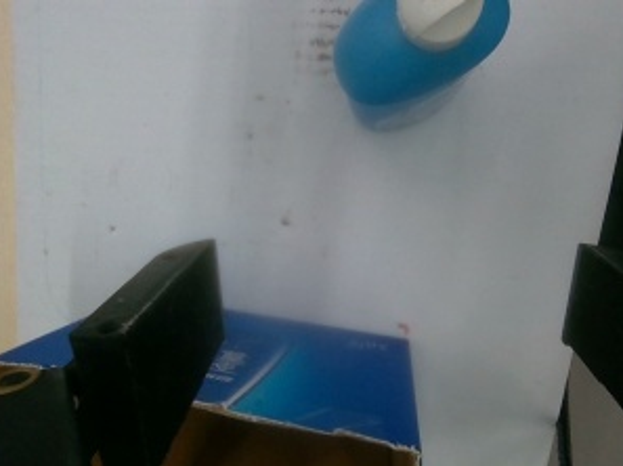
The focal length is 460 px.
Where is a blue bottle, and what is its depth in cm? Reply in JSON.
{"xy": [412, 43], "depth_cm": 18.9}
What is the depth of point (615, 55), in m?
0.344
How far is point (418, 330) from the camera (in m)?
0.394
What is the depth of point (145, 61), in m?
0.373
